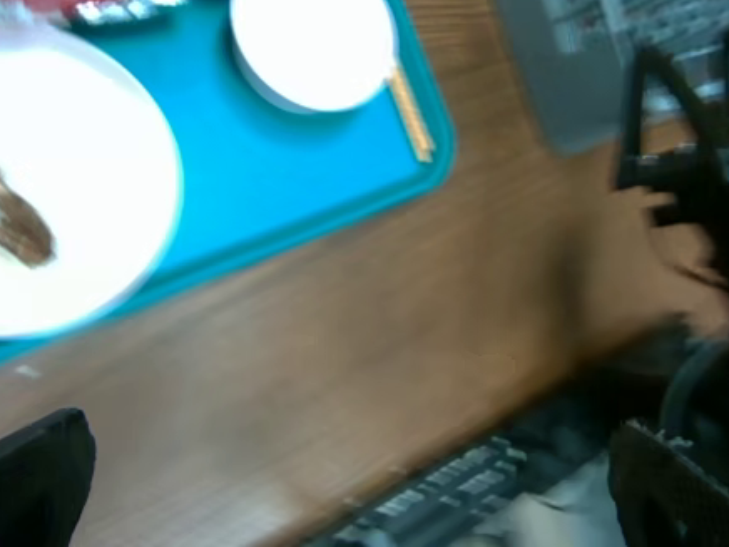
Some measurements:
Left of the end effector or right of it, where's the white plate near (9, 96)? left
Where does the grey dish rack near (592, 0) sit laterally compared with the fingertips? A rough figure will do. right 188 mm
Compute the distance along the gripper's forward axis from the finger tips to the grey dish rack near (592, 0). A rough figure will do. approx. 398 mm
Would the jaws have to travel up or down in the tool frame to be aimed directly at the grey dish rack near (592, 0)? up
